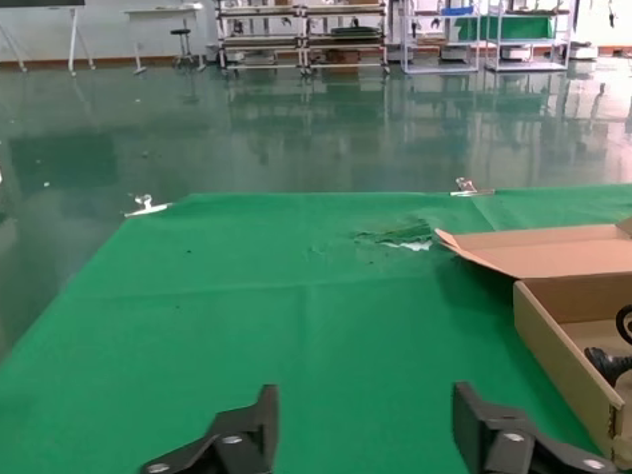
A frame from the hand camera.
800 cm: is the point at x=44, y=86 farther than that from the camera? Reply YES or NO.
NO.
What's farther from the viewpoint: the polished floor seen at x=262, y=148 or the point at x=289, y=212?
The polished floor seen at x=262, y=148 is more distant.
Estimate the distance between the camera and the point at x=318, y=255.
The camera is 69 cm from the point at x=318, y=255.
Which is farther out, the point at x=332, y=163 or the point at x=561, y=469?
The point at x=332, y=163 sits farther back.
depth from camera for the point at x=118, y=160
Around 344 cm.
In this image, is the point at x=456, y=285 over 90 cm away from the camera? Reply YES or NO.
NO.
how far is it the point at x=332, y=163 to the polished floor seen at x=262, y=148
They're about 56 cm apart.
